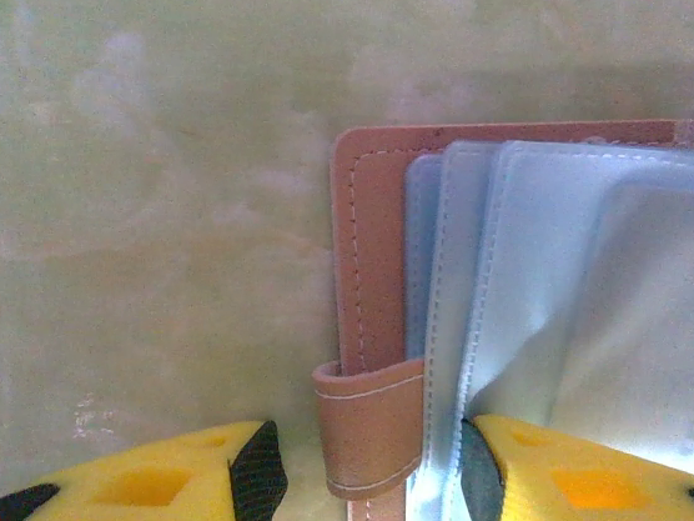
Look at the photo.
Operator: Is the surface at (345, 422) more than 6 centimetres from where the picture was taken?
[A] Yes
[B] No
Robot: [A] Yes
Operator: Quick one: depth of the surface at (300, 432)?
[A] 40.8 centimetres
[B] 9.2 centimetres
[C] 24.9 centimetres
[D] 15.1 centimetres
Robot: [B] 9.2 centimetres
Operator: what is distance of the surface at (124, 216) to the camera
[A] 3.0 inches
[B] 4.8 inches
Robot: [A] 3.0 inches
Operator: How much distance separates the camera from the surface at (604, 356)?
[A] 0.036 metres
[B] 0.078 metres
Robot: [B] 0.078 metres
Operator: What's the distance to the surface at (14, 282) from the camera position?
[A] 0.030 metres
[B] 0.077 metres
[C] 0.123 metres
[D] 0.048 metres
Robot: [B] 0.077 metres
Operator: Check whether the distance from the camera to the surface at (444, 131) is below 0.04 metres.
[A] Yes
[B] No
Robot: [B] No
